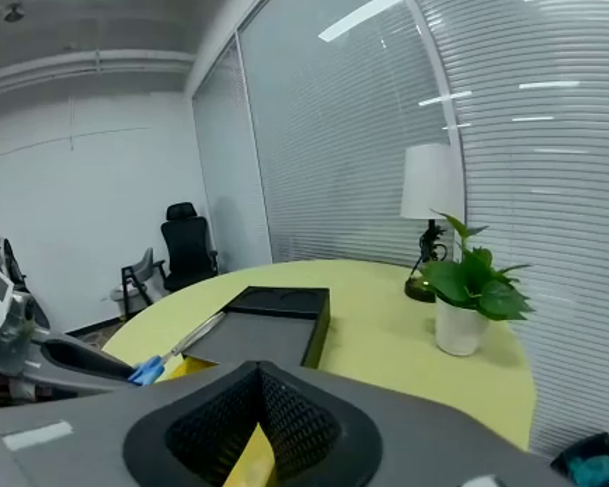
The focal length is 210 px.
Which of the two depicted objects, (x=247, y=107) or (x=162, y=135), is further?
(x=162, y=135)

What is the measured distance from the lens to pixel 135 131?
1.687m

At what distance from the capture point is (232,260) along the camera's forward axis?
1.977m

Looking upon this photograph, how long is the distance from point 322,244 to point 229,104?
1.304 m

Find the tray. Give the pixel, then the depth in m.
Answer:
(257, 337), 0.324 m

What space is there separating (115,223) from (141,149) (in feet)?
2.828

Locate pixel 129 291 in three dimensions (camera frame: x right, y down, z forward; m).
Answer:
(-1.569, 0.435, 1.488)

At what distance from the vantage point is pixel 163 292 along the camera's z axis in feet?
6.702

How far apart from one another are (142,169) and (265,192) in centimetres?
158.8

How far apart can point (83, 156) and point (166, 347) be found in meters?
2.420

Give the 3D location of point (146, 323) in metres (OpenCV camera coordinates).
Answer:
(-0.437, 0.229, 0.468)

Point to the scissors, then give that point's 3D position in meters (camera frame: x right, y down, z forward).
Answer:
(150, 367), at (-0.134, 0.113, 0.141)

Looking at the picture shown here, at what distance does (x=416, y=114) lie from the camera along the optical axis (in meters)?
0.666

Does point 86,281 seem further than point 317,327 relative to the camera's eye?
Yes

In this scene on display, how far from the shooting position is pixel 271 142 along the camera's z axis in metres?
1.204

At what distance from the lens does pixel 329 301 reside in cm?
44.9

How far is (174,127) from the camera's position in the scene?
1.968m

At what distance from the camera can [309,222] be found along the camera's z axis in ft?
3.759

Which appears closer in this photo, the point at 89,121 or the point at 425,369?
the point at 425,369
